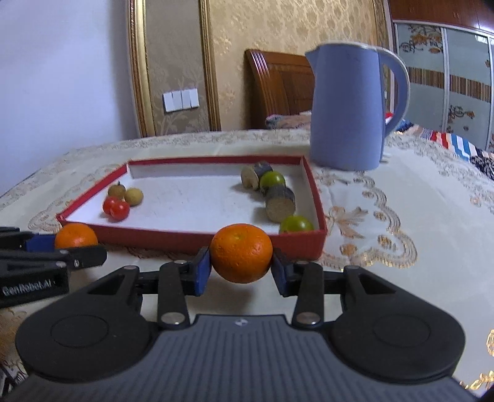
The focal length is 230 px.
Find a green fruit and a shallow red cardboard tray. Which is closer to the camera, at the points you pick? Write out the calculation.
Green fruit: at (295, 222), depth ≈ 20.3 cm
Shallow red cardboard tray: at (193, 197), depth ≈ 32.2 cm
Compare the depths: 20.3 < 32.2
Closer to the camera: green fruit
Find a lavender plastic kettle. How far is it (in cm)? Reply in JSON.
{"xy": [349, 127], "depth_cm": 35.1}
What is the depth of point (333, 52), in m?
0.313
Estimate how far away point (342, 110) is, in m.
0.347
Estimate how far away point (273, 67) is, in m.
1.191
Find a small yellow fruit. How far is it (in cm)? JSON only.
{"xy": [117, 190], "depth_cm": 31.7}
